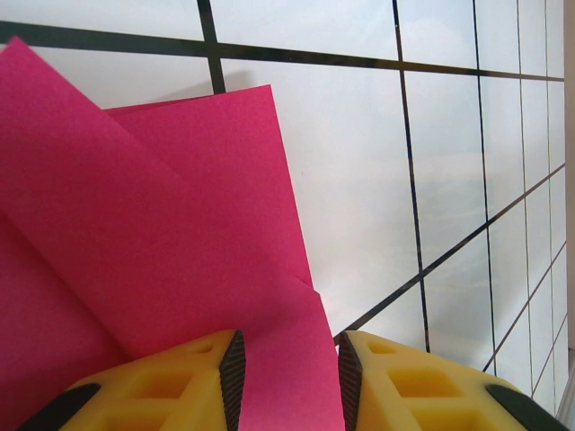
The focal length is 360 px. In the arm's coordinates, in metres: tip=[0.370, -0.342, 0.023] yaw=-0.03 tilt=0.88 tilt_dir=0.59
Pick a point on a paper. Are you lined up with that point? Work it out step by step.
Paper: at (158, 210)
Going straight down, the gripper lands at: (269, 339)
Offset right in the picture: about -0.031 m
Offset up in the picture: about 0.035 m
Picture right, in the arm's axes = (cos(yaw), sin(yaw)) = (cos(-0.03), sin(-0.03)) = (1.000, -0.030)
Picture up, in the arm's axes = (-sin(yaw), cos(yaw)) = (0.030, 1.000)
Move = offset right * picture right + offset up * picture up = -0.031 * (1.000, -0.030) + 0.035 * (0.030, 1.000) = (-0.030, 0.036) m
New position = tip + move = (0.370, -0.342) + (-0.030, 0.036) = (0.340, -0.306) m
Length of the move = sqrt((-0.030)^2 + 0.036^2) = 0.047 m
Lined up (within 0.02 m)? 0.047 >= 0.02, so no
